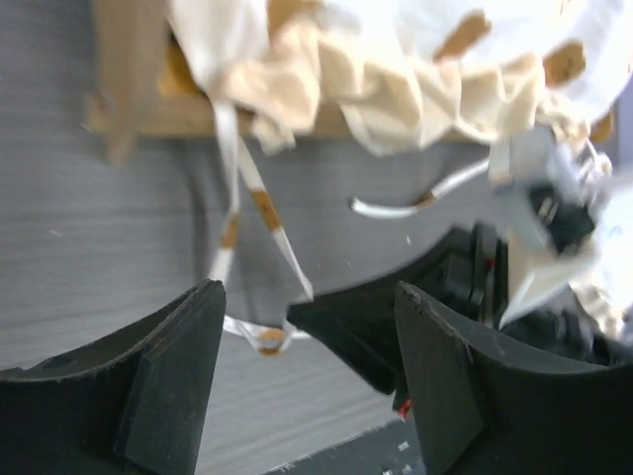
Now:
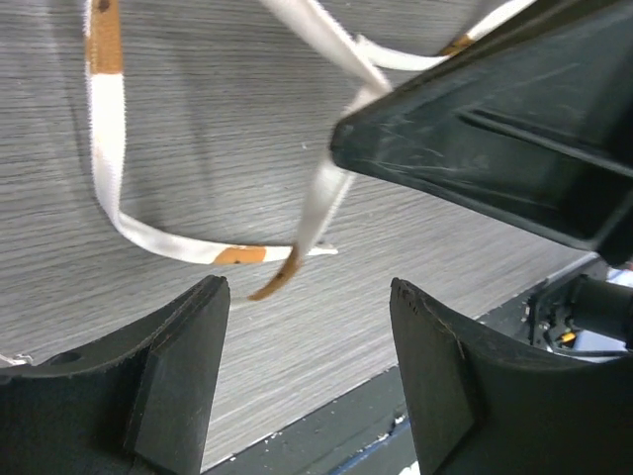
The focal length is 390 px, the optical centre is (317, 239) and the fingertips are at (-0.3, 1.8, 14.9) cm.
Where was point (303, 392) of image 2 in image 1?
[310, 435]
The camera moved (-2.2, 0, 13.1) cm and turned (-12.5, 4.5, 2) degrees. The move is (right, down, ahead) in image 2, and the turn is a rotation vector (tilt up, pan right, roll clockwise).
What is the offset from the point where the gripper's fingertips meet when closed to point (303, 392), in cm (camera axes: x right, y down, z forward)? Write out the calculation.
In image 1: (310, 435)
Lens distortion: small
With the camera's turn undone = (310, 435) rotated by (12.5, -4.5, -2) degrees = (286, 339)
Disparity in y = 339 - 392 = -53 px
Pixels from centre = 339 - 239 = 100 px
Depth = (focal length * move down - pixels from centre * move ahead) / disparity = (390 * 0 - 100 * 13.1) / (-53) = (0 - 1310) / (-53) = -1310 / (-53) = 24.7 cm
Right of the camera = (x - centre x) * depth / focal length = (303 - 317) * 24.7 / 390 = -0.9 cm
Down from the camera = (y - centre y) * depth / focal length = (392 - 239) * 24.7 / 390 = 9.7 cm
From the fingertips = (right, down, depth) - fingertips = (-0.9, 9.7, 24.7) - (-0.3, 1.8, 14.9) = (-0.6, 7.9, 9.8) cm
If I closed now, would that point be between the fingertips? no
